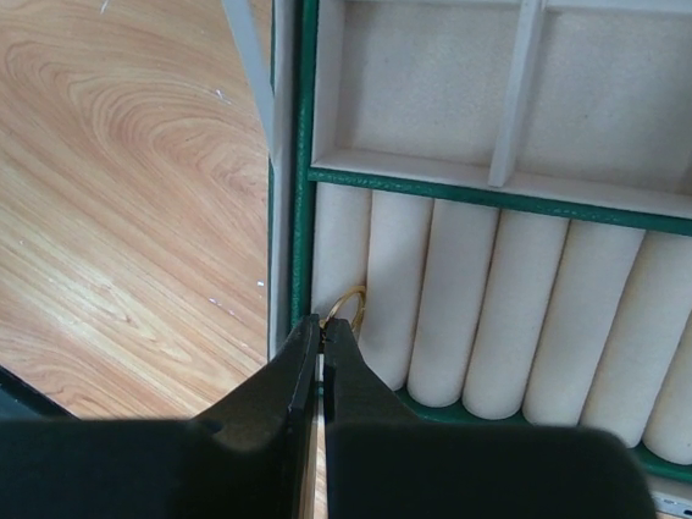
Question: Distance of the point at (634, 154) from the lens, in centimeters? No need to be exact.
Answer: 12 cm

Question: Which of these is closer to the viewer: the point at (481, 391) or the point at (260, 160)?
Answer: The point at (481, 391)

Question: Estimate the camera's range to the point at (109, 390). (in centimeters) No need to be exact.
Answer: 27 cm

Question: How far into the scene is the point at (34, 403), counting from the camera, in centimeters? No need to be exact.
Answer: 29 cm

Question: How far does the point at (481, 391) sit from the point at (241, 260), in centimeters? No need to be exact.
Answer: 11 cm

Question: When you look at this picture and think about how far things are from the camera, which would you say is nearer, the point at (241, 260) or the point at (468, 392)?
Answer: The point at (468, 392)

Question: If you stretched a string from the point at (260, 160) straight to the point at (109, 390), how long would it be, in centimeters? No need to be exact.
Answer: 15 cm

